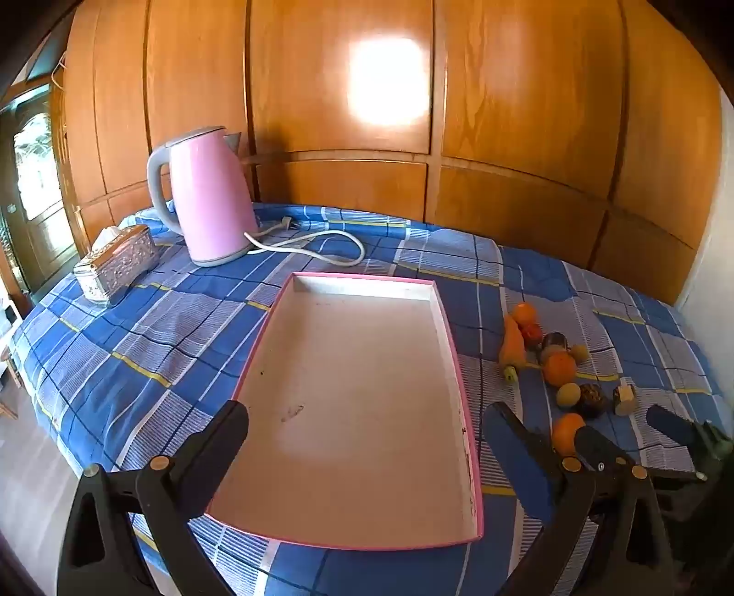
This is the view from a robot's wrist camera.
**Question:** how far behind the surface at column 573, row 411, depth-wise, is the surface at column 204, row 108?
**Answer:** Roughly 215 mm

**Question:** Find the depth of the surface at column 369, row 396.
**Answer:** Roughly 250 mm

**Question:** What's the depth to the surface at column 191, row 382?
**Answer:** Roughly 253 mm

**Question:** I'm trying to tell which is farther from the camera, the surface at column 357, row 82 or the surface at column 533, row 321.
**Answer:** The surface at column 357, row 82

